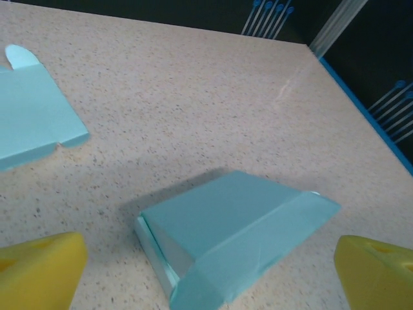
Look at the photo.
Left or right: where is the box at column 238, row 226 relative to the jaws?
right
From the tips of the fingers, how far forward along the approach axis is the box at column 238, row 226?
around 102 millimeters
